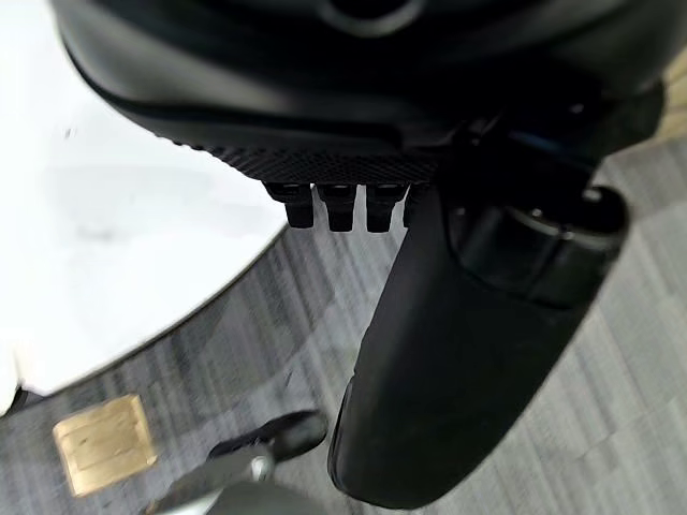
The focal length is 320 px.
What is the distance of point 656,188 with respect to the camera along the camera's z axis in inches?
39.42

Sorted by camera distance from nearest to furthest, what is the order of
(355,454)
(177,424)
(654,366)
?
(355,454)
(177,424)
(654,366)

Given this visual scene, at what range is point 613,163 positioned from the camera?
972 mm

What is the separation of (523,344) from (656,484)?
3.597 ft

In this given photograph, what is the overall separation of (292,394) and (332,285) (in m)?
0.219

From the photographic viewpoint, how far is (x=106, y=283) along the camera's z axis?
0.794ft

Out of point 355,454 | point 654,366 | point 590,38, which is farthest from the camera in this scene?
point 654,366

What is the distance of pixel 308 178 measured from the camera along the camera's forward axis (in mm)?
79

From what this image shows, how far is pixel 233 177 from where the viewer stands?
286 millimetres

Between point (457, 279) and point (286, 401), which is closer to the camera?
point (457, 279)

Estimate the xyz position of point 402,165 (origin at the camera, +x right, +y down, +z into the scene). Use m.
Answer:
(0.008, -0.020, 0.064)

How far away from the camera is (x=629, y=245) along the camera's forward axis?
35.80 inches

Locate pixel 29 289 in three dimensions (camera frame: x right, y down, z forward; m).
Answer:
(-0.232, 0.013, 0.228)

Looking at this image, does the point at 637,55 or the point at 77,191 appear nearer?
the point at 637,55

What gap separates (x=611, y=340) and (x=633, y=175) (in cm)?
53.4

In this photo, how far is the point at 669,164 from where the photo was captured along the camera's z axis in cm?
104.9

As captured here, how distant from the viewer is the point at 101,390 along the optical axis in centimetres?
54.3

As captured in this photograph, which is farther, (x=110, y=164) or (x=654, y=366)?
(x=654, y=366)

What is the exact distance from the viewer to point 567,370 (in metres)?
0.762

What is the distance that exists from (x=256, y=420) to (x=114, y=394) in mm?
236

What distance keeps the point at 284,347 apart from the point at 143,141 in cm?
43.6

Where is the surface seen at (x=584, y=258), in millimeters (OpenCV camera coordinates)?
(28, -2, 41)

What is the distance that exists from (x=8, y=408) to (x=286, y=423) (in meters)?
0.411
